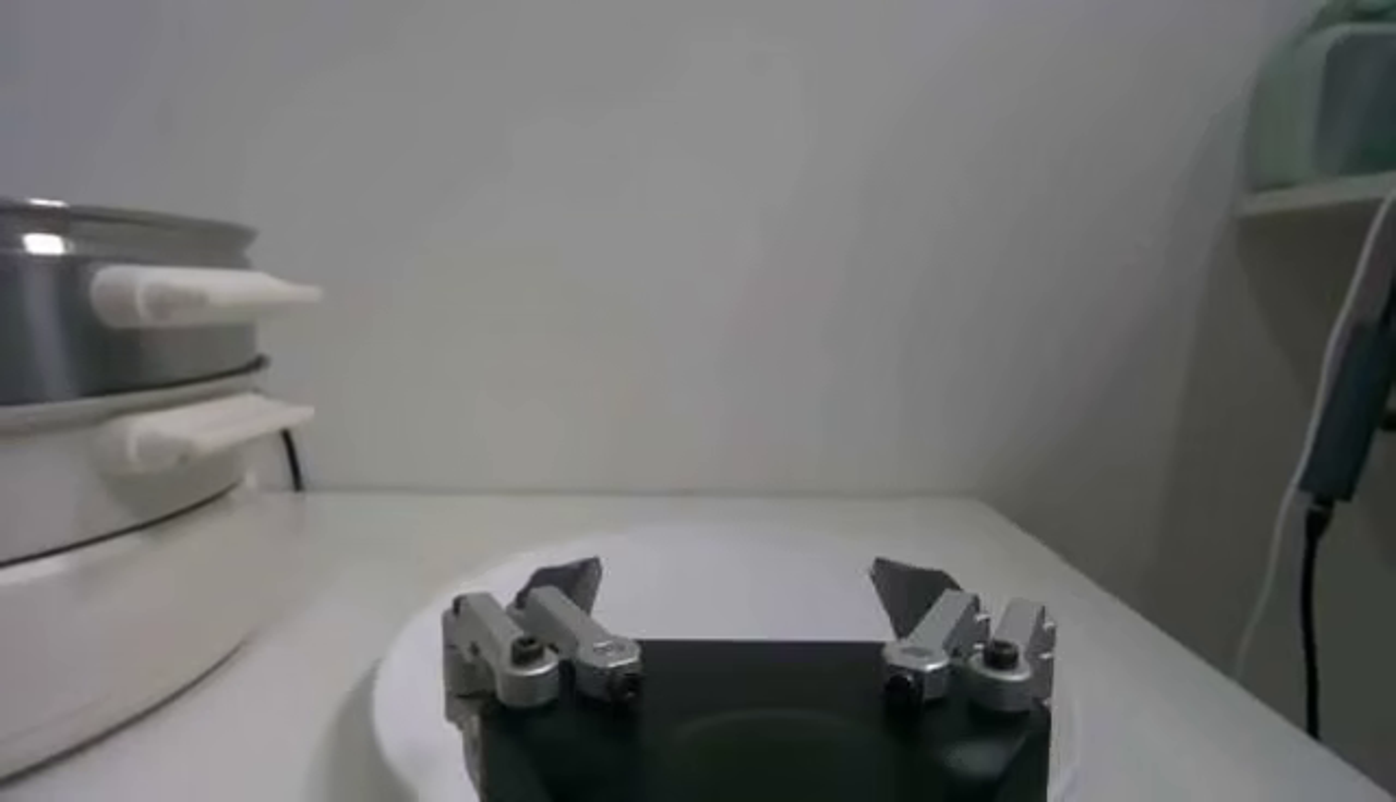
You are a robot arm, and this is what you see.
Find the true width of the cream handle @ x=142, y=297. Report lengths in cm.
Close to 2.4 centimetres.
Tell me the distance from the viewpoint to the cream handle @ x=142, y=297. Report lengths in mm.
It's 279 millimetres away.
